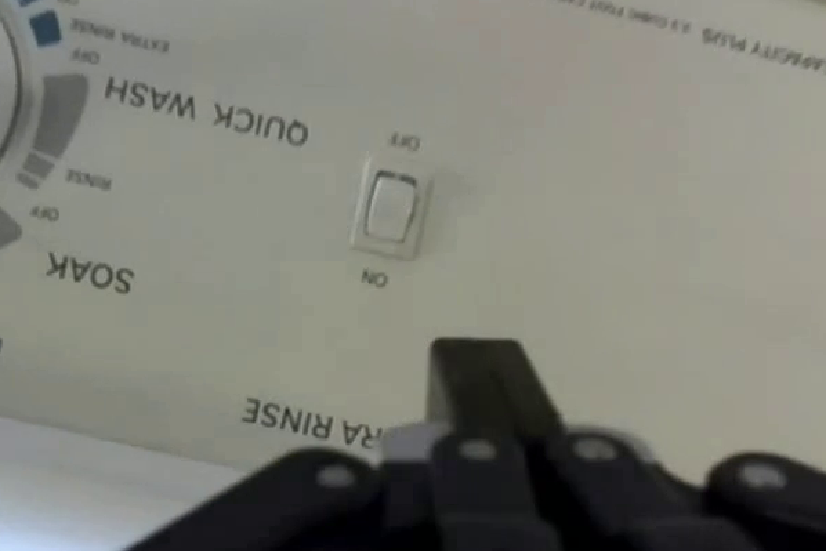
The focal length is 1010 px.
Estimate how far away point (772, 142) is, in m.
0.249
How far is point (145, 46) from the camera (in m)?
0.235
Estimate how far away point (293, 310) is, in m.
0.232
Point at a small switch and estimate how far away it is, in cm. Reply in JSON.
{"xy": [394, 188], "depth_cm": 23.7}
